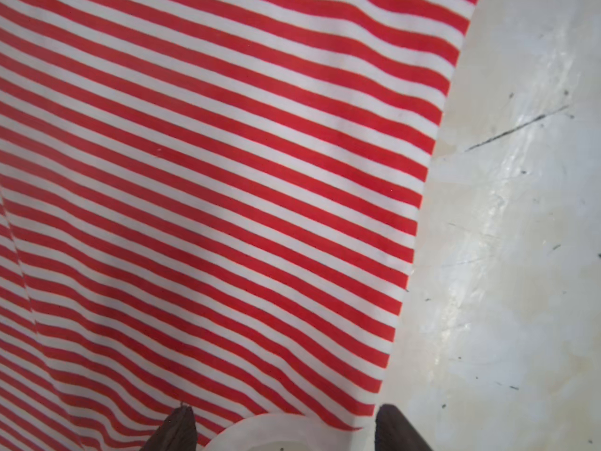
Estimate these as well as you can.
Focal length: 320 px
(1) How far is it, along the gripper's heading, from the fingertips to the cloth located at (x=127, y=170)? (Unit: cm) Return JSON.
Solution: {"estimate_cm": 8.3}
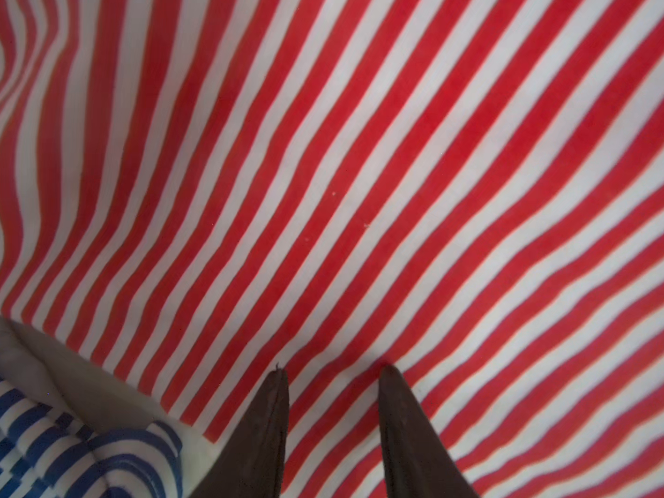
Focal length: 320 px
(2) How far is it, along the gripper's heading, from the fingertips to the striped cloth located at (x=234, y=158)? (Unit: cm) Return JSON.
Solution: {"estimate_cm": 2.8}
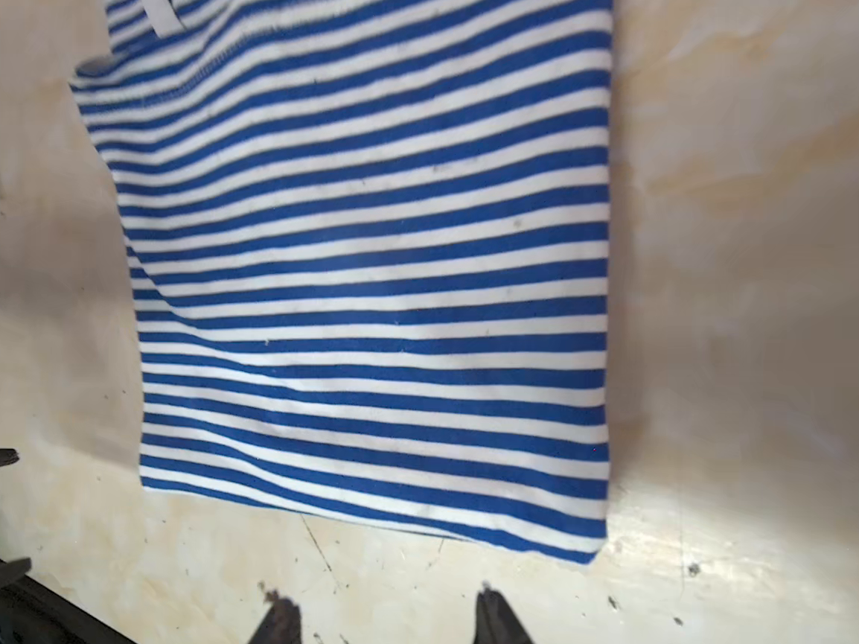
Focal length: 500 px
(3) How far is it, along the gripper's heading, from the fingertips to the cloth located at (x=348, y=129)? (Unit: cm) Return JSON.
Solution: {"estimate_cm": 13.6}
